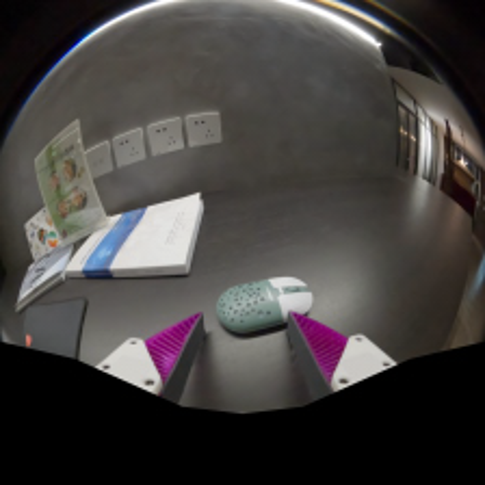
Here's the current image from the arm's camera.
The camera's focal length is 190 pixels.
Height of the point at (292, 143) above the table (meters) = 0.132
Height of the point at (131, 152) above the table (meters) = 0.176
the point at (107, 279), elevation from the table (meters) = 0.000
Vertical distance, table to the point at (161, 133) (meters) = 0.204
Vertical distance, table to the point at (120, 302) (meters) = 0.000
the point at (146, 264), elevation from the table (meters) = 0.023
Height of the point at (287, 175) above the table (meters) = 0.027
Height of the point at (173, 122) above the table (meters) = 0.228
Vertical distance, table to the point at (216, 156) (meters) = 0.111
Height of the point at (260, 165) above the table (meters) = 0.067
